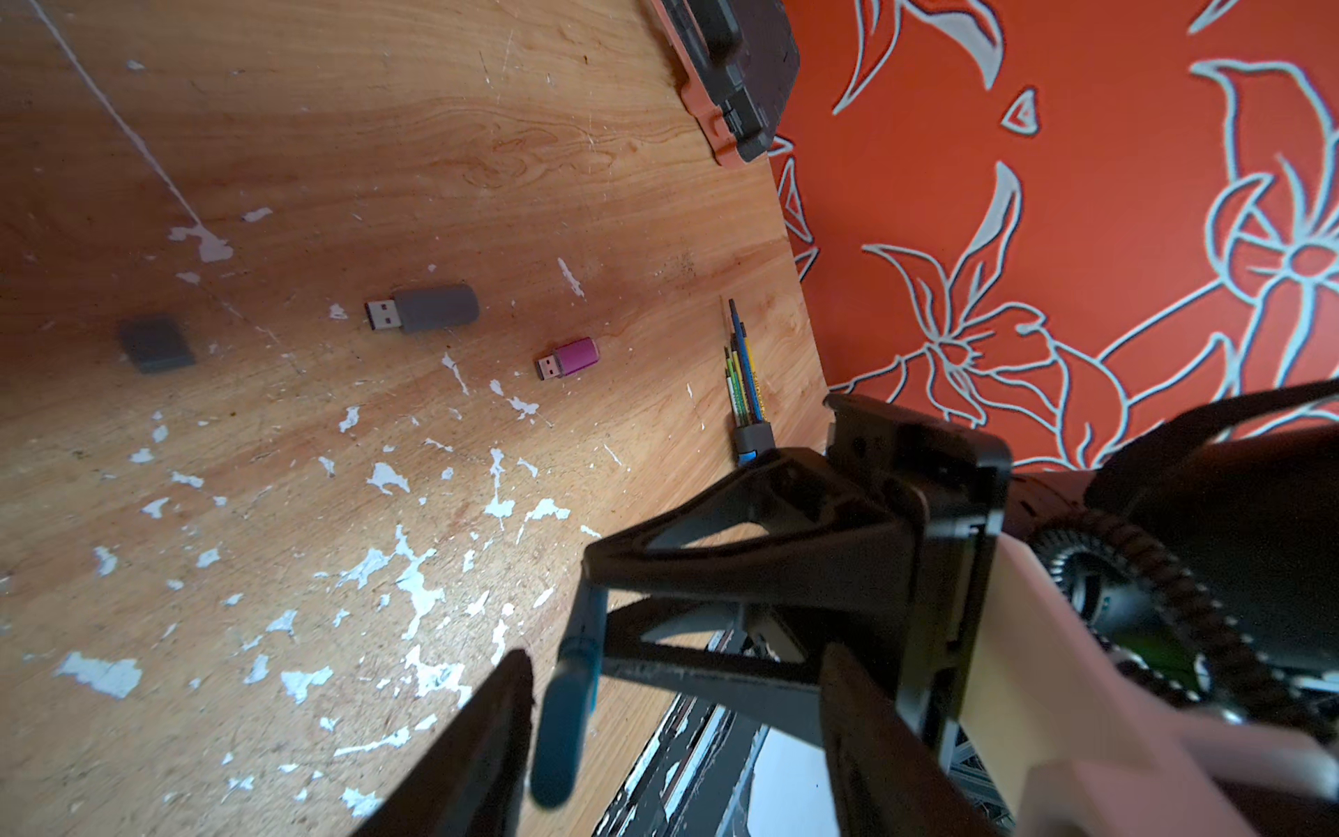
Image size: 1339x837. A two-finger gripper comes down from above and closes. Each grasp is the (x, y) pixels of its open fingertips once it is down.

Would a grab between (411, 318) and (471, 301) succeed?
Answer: No

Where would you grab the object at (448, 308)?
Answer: [[411, 266], [437, 354]]

